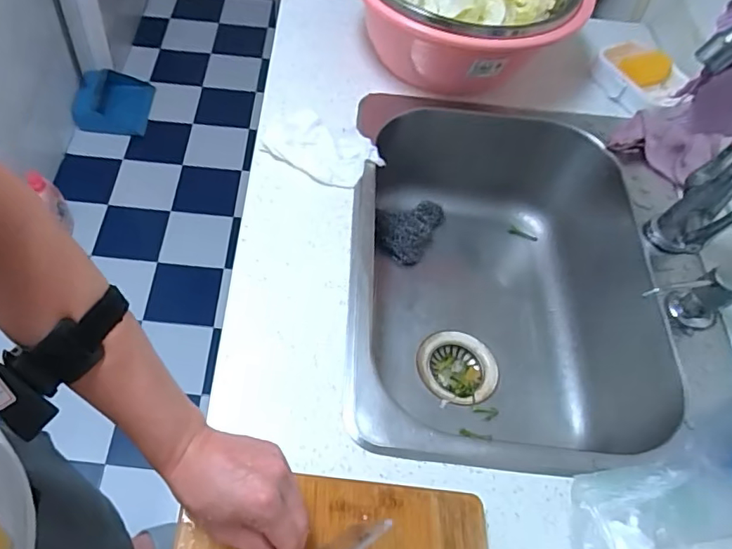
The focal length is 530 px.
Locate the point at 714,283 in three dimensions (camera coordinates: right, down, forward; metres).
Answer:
(0.341, 0.013, 0.605)

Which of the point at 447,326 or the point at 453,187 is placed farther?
the point at 453,187

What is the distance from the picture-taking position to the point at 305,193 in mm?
669

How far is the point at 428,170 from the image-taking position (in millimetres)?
874

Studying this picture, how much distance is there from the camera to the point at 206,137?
1898 mm

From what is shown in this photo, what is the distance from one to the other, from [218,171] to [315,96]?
111.3 centimetres

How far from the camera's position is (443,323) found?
0.79 metres

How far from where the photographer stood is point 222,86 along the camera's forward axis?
2.07 meters

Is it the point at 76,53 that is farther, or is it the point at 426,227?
the point at 76,53

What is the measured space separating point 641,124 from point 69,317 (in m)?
0.76

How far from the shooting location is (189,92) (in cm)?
202.8

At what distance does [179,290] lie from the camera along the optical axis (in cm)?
152.8

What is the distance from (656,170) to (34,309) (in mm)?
781

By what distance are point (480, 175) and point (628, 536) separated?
1.904 ft

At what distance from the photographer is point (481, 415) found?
71.9 cm

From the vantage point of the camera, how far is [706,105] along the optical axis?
0.51 m

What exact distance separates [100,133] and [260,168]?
140.2 centimetres

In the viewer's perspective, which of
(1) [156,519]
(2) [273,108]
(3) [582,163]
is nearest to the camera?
(2) [273,108]

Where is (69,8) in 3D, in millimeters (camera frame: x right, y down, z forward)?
(-979, -876, 1666)

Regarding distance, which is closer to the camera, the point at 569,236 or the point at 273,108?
the point at 273,108

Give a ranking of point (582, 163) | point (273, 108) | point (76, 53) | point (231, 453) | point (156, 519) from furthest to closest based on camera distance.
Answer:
point (76, 53), point (156, 519), point (582, 163), point (273, 108), point (231, 453)

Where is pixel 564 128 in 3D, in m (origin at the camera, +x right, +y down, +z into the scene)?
(0.264, -0.198, 0.816)

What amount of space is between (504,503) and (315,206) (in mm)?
382
